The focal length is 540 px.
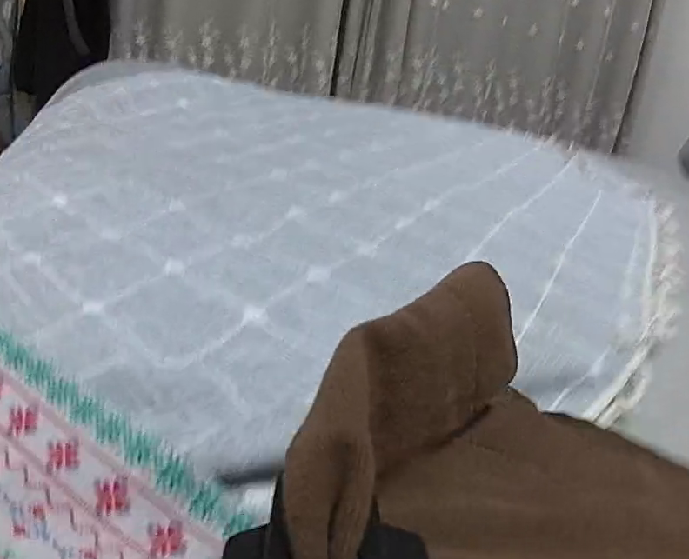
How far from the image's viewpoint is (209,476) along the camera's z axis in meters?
0.199

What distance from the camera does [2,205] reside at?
1.208ft

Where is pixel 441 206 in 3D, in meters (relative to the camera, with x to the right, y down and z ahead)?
(0.098, -0.075, 0.533)

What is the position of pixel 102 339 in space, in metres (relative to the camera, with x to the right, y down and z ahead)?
(-0.128, 0.029, 0.260)

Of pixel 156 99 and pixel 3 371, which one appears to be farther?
pixel 156 99

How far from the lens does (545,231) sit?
53.8cm

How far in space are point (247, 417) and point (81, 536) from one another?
9.5cm

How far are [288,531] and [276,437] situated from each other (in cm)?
14.0

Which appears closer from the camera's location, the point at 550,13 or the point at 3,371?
the point at 3,371

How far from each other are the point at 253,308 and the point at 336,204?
0.632 ft

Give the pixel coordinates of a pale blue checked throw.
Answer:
(271, 241)

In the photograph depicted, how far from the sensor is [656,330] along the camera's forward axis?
399 mm

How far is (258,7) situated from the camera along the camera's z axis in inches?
63.84

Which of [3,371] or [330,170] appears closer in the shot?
[3,371]

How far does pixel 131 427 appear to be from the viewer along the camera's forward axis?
20.6cm

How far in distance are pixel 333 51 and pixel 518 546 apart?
72.57 inches

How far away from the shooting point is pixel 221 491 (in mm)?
196

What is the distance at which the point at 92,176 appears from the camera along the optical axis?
0.449 m
